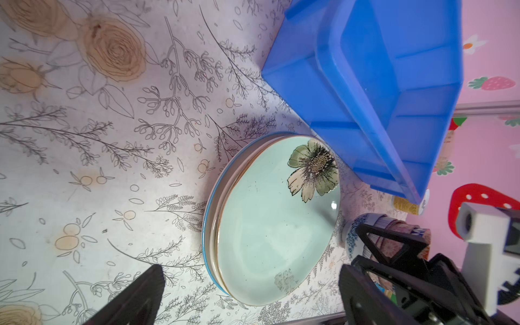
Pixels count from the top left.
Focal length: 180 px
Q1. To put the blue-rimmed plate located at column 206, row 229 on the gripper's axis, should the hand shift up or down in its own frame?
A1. Down

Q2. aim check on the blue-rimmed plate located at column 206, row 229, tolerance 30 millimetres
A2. No

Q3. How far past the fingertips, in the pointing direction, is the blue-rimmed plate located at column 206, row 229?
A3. 7.3 centimetres

